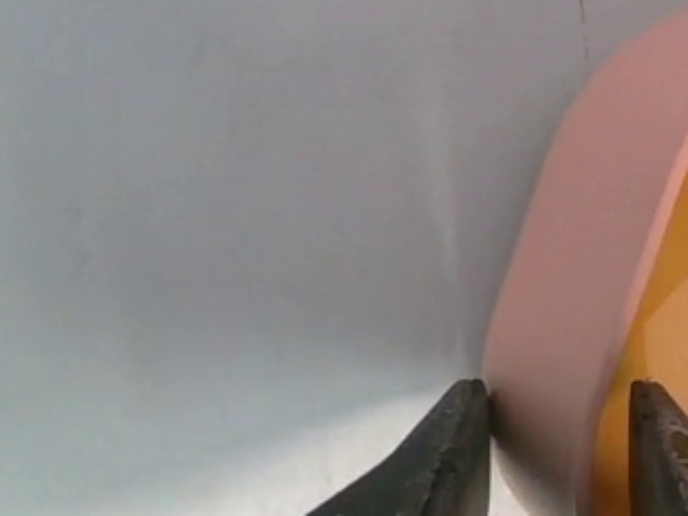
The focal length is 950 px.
> distance from camera to point 431,316? Use millimeters. Roughly is fine. Leave out the unit.
154
> How far away from the viewer does point 457,49 sit? Use millimeters. Roughly is fine. Leave out the unit.
147
> In the actual world, point 543,140 is how far from point 431,316? Use millimeters. Roughly is fine. Leave out the unit.
34
> Looking at this photo, what's the depth of point 164,267? Use millimeters. Roughly is fine. Leave out the unit.
142
> Work out how far point 166,5 is from the camera's viewpoint. Use millimeters. Roughly is fine. Leave out the unit.
136
> Work out how far point 3,170 is from the camera's viewpoint. Use millimeters. Roughly is fine. Leave out the unit.
135
